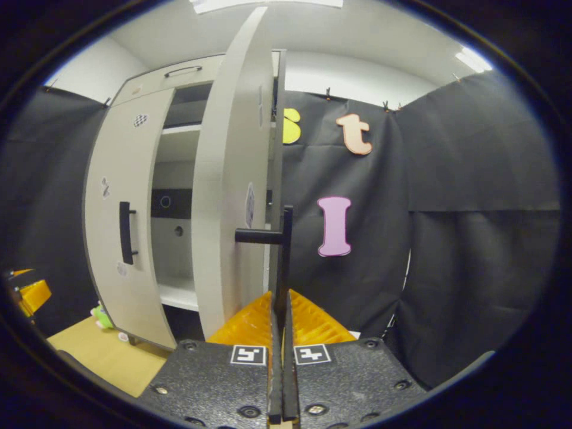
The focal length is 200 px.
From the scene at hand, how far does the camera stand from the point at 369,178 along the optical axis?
853mm

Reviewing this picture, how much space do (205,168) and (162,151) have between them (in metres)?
0.486

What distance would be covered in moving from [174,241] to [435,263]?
3.668 ft

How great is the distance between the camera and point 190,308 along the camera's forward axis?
350 mm

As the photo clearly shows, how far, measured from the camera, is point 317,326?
0.086m

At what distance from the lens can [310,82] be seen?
0.891 metres

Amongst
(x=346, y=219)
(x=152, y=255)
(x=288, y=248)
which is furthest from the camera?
(x=346, y=219)

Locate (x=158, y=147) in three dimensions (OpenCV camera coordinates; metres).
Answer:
(-0.332, -0.205, 0.396)

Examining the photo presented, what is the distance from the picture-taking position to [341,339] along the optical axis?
0.074 meters

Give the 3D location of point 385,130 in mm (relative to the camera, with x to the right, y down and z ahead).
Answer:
(559, -531, 875)

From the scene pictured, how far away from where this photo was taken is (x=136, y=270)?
313 millimetres

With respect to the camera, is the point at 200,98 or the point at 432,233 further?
the point at 432,233

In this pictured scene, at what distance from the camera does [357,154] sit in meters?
0.868

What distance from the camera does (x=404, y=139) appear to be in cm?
85.8

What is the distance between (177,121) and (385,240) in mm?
1053

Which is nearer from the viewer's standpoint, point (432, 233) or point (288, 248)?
point (288, 248)

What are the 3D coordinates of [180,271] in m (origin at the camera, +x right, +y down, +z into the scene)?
(-0.383, 0.235, 0.597)

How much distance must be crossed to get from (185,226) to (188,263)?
6.07 inches

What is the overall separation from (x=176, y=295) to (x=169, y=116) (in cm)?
59.9

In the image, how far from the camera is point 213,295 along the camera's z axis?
8.9 cm

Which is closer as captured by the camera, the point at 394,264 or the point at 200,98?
the point at 200,98

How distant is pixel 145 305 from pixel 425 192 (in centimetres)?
116.7

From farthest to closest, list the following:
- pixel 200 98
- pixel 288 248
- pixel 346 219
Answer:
pixel 346 219
pixel 200 98
pixel 288 248
